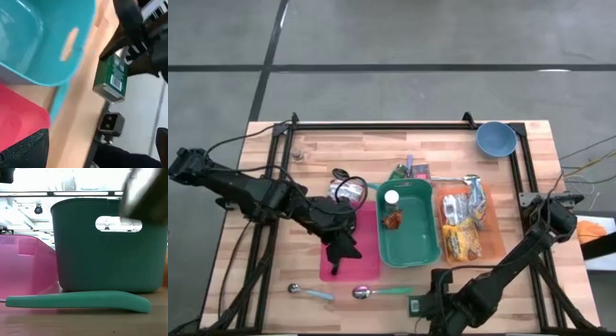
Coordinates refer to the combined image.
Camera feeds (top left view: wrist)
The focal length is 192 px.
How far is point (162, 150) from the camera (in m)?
0.099
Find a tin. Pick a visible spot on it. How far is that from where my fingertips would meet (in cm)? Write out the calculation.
Where the fingertips would meet: pixel (104, 135), depth ≈ 11.0 cm
Tin: pixel (111, 80), depth ≈ 32.2 cm
Forward = object depth − fingertip depth = 32.2 − 11.0 = 21.2 cm
Right of the fingertips ≈ 3.2 cm
Down from the fingertips ≈ -5.6 cm
Straight-line distance = √(forward² + right² + down²) = √(21.2² + 3.2² + (-5.6)²) = 22.2 cm
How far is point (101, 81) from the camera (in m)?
0.320
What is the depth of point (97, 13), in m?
0.457
